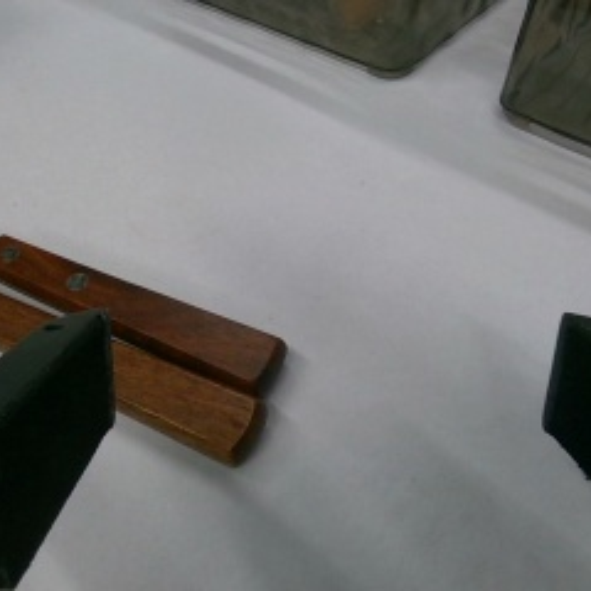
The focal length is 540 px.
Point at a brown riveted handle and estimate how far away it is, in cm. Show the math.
Pixel: (198, 338)
Edge pixels: (119, 336), (138, 285)
Apparent size = sqrt((138 - 119)^2 + (336 - 285)^2) = 54 px
Real size ≈ 1.4 cm
Depth = focal length * real size / apparent size = 540 * 1.4 / 54 = 14.0 cm
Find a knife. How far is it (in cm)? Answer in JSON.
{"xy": [193, 410], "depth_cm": 12.1}
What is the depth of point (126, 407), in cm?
12.5
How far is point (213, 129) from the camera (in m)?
0.197
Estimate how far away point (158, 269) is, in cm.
15.9
